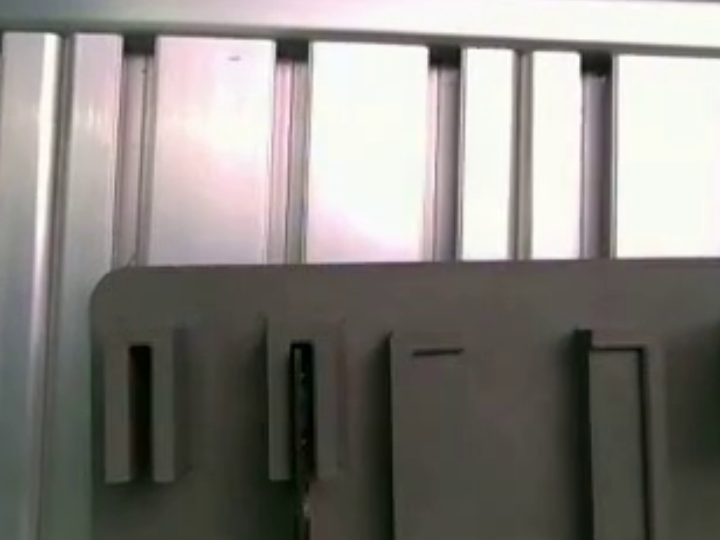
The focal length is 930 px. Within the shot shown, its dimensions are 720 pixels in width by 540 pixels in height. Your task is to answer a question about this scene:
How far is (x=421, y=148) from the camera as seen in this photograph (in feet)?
0.79

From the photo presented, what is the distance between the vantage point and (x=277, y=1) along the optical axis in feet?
0.79

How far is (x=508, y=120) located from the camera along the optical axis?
0.794 feet

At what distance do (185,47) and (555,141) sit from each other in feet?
0.32

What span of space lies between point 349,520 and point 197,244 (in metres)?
0.08

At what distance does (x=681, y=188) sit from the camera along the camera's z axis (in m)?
0.24

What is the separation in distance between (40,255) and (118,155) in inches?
1.27

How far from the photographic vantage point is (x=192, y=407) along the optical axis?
8.86 inches

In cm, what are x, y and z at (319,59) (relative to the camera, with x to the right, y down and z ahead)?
(-1.1, -5.4, 23.9)

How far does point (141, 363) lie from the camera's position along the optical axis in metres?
0.21

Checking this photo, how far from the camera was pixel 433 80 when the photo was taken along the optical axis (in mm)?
244

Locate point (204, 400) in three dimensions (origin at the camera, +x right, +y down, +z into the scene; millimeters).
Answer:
(-38, 32, 225)

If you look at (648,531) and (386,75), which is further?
(386,75)

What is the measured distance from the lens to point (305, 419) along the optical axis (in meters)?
0.20

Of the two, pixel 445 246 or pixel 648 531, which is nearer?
pixel 648 531

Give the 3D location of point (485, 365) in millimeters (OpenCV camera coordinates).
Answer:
(31, 24, 229)

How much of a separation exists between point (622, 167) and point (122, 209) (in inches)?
5.10

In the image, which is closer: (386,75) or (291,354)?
(291,354)

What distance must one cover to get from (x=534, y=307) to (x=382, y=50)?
0.08 metres

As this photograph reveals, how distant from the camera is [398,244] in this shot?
237mm

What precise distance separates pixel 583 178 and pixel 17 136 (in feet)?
0.48
